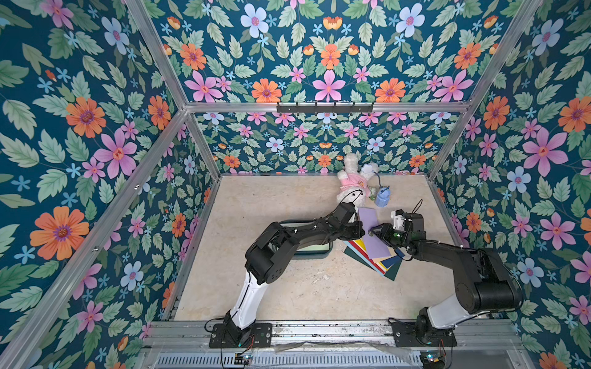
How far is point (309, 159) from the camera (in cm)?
119.7
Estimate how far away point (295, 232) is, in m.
0.593
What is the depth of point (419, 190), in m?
1.163
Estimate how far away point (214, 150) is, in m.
1.139
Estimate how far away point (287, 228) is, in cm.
59.8
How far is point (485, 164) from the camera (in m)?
0.893
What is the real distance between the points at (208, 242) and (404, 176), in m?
1.034
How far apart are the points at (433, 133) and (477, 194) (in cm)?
34.0
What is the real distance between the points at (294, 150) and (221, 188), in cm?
43.0
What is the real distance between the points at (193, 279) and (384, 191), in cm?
88.0
